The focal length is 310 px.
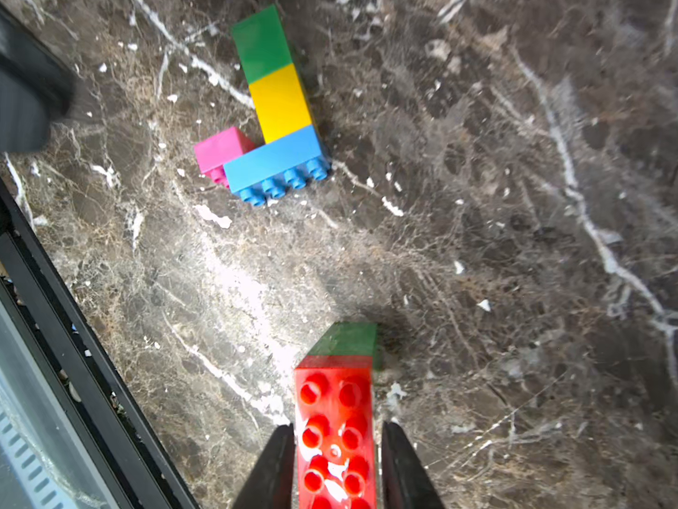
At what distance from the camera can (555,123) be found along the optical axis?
20.3cm

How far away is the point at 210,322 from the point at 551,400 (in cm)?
23.8

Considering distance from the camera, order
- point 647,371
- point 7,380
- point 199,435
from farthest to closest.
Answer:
1. point 7,380
2. point 199,435
3. point 647,371

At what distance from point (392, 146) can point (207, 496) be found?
27.7 cm

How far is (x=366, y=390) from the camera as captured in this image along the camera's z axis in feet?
0.398

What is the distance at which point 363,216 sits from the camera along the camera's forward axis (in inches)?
8.65

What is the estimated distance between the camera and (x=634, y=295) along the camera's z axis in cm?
19.4

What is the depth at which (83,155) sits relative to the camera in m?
0.255

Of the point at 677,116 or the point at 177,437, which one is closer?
the point at 677,116

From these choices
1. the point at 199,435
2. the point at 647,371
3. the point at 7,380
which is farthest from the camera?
the point at 7,380

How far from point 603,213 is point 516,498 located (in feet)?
0.579

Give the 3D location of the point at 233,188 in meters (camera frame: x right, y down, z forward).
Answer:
(-0.069, -0.040, 0.202)

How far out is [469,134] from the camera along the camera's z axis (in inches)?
8.29

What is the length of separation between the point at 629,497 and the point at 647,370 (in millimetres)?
73

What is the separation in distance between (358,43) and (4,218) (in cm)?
32.0

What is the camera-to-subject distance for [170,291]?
0.241 meters

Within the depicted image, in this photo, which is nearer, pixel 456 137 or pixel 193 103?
pixel 456 137

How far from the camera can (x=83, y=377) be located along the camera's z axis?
251 mm

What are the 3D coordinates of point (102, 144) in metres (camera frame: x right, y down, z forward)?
(-0.193, -0.083, 0.253)

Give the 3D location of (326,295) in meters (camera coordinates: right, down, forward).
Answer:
(-0.009, 0.028, 0.222)

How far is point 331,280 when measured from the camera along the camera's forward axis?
22.2cm

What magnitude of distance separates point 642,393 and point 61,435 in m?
0.422

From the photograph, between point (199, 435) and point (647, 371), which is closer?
point (647, 371)
